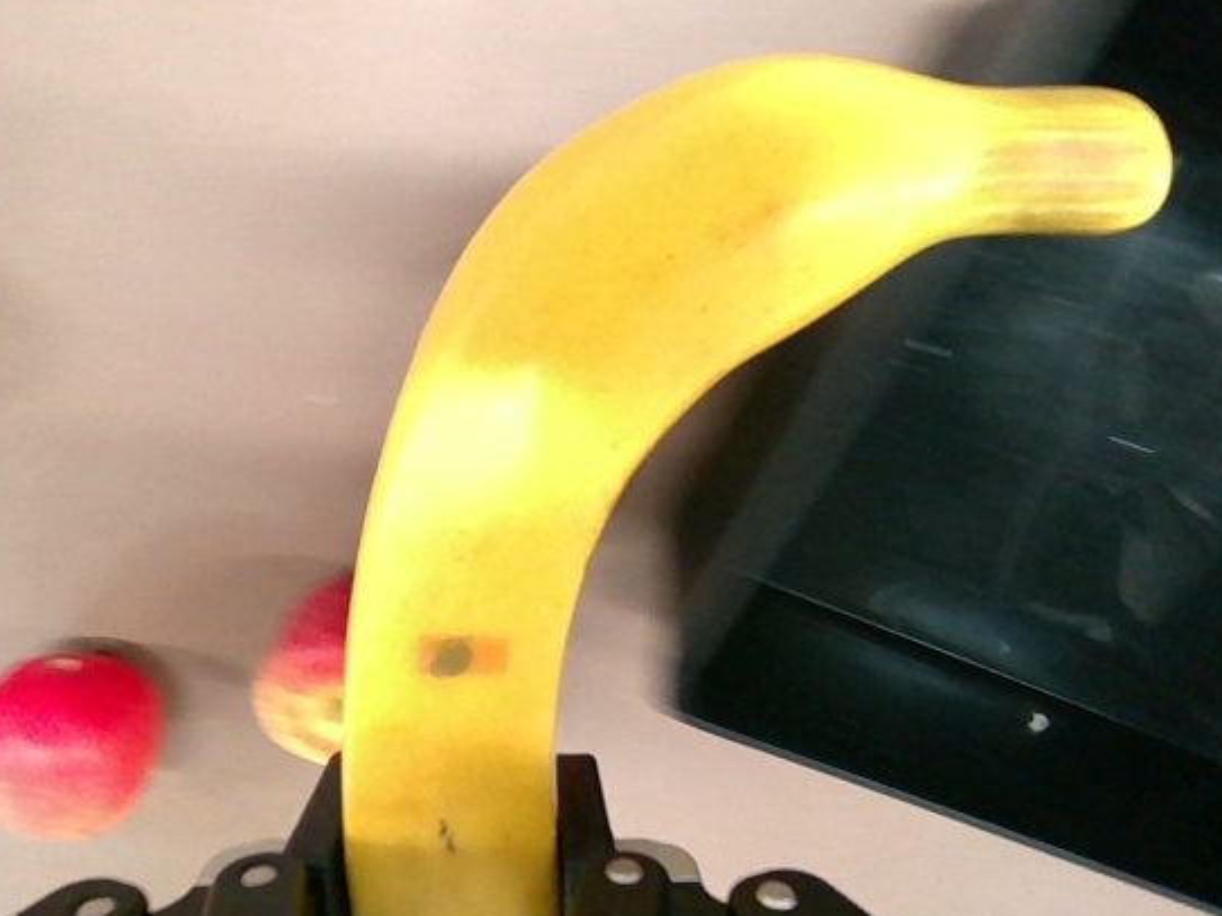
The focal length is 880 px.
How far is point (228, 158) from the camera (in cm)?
30.4
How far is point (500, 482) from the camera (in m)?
0.108
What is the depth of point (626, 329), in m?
0.101
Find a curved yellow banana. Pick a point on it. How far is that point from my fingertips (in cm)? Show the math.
Where the fingertips would meet: pixel (465, 801), depth ~ 16.4 cm
Curved yellow banana: pixel (750, 192), depth ~ 9.7 cm
Forward = object depth - fingertip depth = 9.7 - 16.4 = -6.7 cm
Right of the fingertips ~ 3.6 cm
Down from the fingertips ~ -9.3 cm
Straight-line distance = sqrt(forward**2 + right**2 + down**2) = sqrt((-6.7)**2 + 3.6**2 + (-9.3)**2) = 12.0 cm
